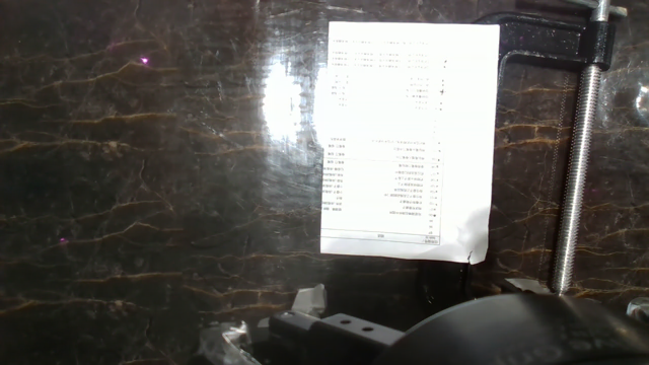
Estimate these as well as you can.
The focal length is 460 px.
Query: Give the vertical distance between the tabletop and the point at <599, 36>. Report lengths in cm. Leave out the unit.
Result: 2.4
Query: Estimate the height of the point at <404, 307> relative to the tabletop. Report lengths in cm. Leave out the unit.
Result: 0.0
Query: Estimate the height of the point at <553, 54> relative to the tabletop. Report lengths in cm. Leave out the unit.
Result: 1.8
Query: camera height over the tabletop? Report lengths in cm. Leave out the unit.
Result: 42.3
